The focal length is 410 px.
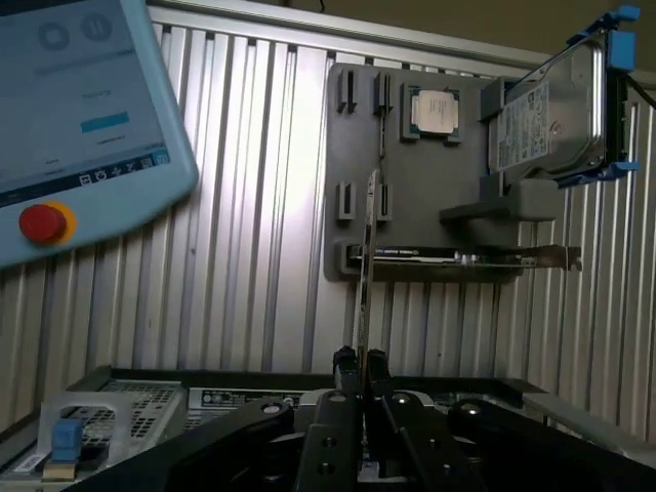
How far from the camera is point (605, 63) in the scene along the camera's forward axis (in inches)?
10.82

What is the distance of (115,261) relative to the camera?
0.37 meters

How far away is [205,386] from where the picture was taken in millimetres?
363

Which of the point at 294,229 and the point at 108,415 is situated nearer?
the point at 108,415

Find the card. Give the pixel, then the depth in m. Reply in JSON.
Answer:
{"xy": [461, 255], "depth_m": 0.340}

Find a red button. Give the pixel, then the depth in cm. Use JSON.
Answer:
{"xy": [44, 221], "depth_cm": 30.7}

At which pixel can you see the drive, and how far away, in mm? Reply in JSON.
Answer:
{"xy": [554, 114], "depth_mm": 316}

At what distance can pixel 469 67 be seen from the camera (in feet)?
1.39

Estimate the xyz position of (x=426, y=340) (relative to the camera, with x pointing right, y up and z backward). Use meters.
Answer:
(0.103, -0.093, -0.416)

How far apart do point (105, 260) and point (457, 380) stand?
1.168 feet

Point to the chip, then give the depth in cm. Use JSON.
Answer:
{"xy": [436, 112], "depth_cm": 39.7}

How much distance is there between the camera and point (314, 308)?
397 mm

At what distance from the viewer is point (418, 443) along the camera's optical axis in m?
0.09

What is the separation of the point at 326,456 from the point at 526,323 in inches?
16.29

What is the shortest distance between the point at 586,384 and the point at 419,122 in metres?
0.34

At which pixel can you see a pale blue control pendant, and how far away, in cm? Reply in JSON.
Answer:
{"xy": [93, 103], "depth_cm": 33.1}

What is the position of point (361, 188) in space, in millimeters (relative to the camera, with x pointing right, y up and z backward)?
(33, 61, -396)

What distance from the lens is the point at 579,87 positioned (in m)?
0.29

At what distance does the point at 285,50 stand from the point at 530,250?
0.30m

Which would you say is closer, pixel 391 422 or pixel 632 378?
pixel 391 422

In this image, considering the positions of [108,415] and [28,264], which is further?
[28,264]

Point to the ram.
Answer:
(368, 261)

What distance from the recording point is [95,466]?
8.77 inches
